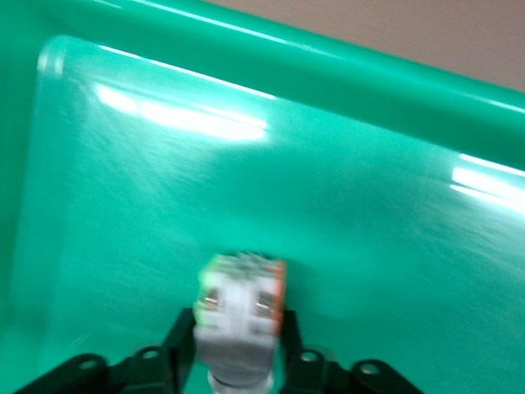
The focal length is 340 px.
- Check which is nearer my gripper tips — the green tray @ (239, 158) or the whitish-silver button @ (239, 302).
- the whitish-silver button
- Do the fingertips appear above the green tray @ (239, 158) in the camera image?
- no
